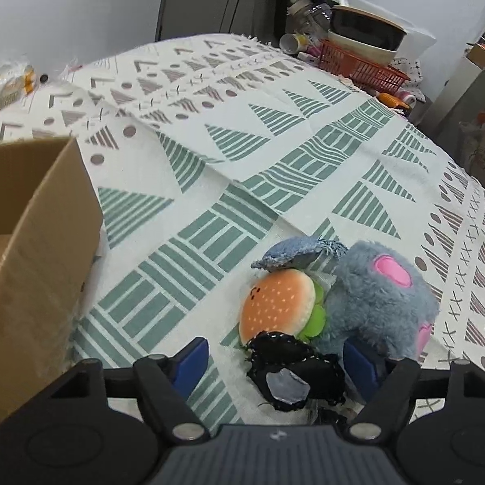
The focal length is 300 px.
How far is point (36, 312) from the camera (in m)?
0.114
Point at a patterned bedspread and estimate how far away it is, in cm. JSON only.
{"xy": [218, 147], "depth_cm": 31.0}
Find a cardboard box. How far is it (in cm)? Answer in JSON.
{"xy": [28, 213], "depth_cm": 10.5}
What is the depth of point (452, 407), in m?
0.062
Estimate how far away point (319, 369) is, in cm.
16.0
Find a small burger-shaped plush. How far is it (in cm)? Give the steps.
Pixel: (285, 301)
Endpoints: (242, 308), (321, 303)
Span in the image = √((321 − 242)² + (308 − 303)²) = 79 px
Actual span ≈ 5.1 cm
Distance = focal length × actual span / span in the image = 300 × 5.1 / 79 = 19.4 cm
